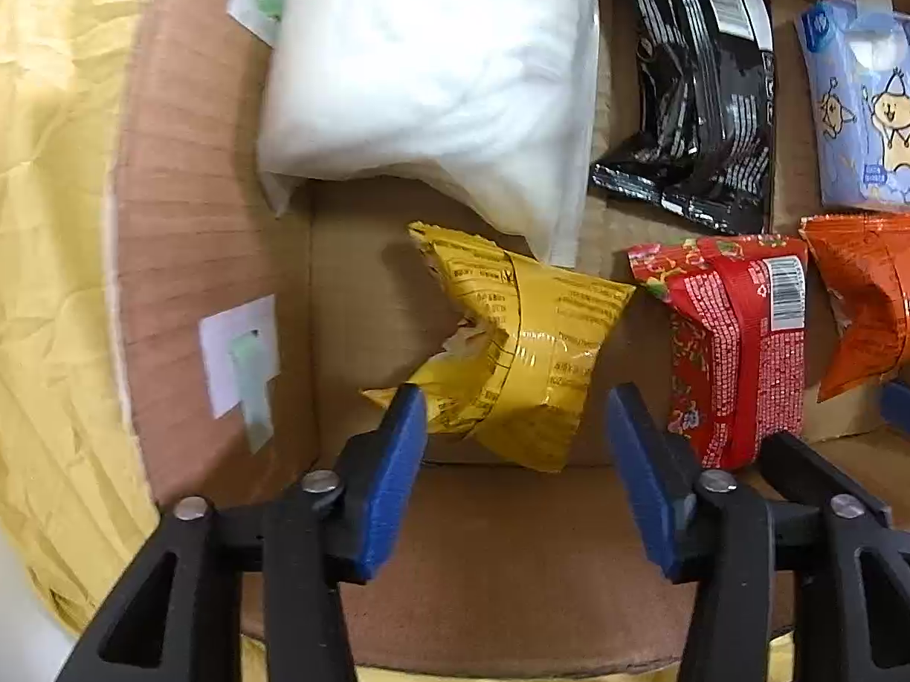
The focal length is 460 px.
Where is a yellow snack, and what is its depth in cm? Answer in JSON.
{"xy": [527, 349], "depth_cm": 12.0}
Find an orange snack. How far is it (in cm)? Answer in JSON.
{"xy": [876, 296], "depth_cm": 13.8}
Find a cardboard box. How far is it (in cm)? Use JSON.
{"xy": [213, 214], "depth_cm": 10.3}
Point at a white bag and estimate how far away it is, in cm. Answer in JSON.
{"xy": [430, 65], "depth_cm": 10.7}
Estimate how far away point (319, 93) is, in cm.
10.3
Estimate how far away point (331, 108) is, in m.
0.104
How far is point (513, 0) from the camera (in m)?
0.113
